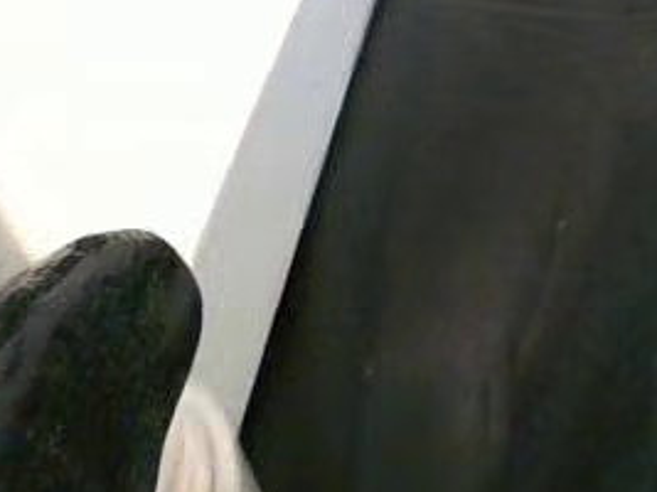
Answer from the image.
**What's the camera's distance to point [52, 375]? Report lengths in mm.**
76 millimetres

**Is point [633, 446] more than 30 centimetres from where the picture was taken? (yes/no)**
no

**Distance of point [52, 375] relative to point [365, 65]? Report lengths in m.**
0.202 metres

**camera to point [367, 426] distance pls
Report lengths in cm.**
18.9 centimetres

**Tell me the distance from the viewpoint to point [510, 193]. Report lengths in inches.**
8.8 inches

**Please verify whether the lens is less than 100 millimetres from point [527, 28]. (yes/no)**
no

